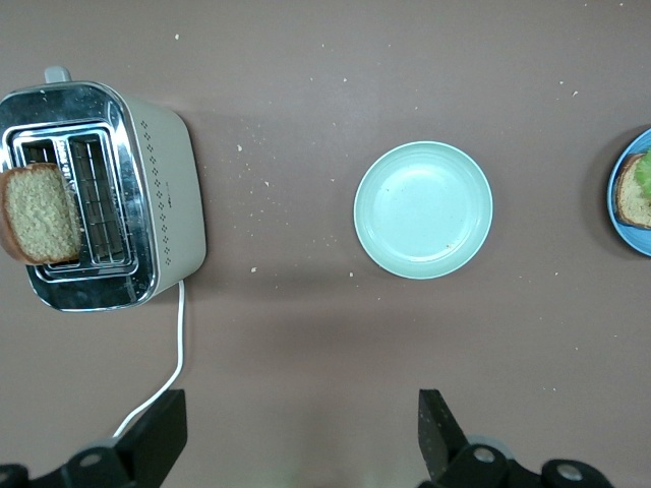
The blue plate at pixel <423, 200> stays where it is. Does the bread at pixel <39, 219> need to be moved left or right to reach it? Right.
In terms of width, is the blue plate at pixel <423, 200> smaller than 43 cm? Yes.
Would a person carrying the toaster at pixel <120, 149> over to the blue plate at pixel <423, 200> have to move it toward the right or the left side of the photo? Right.
